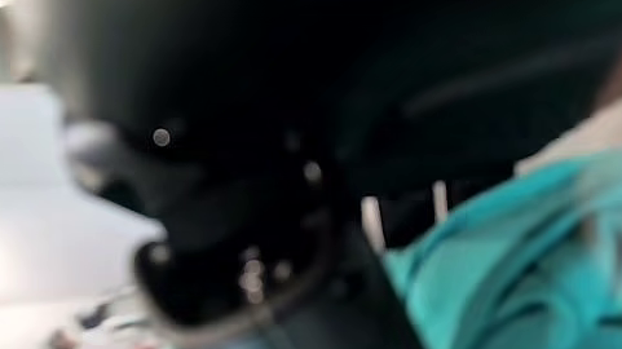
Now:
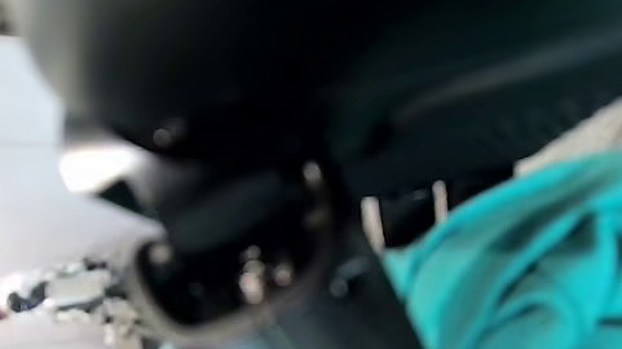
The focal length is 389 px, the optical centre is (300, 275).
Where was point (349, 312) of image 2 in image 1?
on the gripper
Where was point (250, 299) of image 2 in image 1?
on the gripper
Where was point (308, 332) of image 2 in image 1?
on the gripper
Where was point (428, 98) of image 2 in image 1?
on the gripper
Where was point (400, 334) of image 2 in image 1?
on the gripper
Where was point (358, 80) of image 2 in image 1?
on the gripper
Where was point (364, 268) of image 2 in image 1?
on the gripper
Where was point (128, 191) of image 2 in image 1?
on the gripper
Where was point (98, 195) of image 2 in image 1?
on the gripper
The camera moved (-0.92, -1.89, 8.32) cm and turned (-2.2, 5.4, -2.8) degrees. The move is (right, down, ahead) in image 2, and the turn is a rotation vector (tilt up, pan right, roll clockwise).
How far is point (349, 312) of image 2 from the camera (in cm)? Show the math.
Match in image 1: it moves with the camera, so can't triangulate
Depth by eye ~ 6.2 cm
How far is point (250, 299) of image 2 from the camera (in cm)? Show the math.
Match in image 1: it moves with the camera, so can't triangulate
Depth by eye ~ 6.0 cm
